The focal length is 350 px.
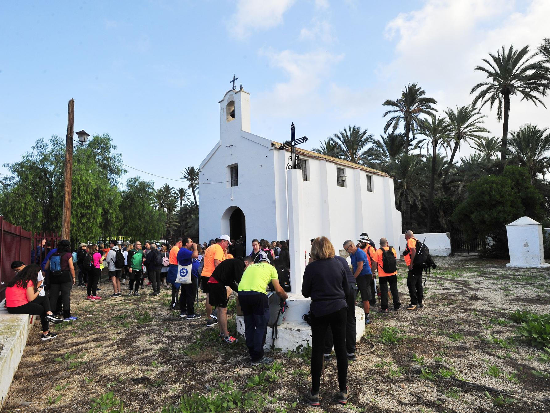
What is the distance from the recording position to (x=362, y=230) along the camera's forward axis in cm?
2265

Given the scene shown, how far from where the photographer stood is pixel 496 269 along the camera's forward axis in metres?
15.1

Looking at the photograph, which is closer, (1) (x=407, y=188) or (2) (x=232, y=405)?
(2) (x=232, y=405)

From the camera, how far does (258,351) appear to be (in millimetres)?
5023

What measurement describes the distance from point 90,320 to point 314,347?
6.47 meters

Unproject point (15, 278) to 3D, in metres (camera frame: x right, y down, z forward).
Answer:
(-4.44, 1.23, 6.12)

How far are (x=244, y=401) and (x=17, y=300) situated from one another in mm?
4747

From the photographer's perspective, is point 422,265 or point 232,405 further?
point 422,265

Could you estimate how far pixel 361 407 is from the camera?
370cm

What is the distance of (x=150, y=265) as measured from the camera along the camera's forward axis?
463 inches

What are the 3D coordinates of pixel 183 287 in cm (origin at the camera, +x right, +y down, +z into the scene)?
(-209, 186, 814)

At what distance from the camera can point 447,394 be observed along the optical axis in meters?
3.92

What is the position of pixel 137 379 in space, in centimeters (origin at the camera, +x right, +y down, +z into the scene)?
(-181, 228, 470)

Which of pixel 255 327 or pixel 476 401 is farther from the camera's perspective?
pixel 255 327

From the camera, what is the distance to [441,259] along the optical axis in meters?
21.3

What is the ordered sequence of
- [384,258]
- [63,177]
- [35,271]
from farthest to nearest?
[63,177] → [384,258] → [35,271]

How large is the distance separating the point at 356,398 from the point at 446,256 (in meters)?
22.0

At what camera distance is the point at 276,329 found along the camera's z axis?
219 inches

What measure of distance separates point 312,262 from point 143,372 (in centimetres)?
289

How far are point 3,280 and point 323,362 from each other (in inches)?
275

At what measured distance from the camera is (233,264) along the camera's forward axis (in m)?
5.98

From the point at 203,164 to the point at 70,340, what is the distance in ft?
53.9

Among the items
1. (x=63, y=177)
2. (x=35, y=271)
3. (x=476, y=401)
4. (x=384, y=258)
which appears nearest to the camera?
(x=476, y=401)
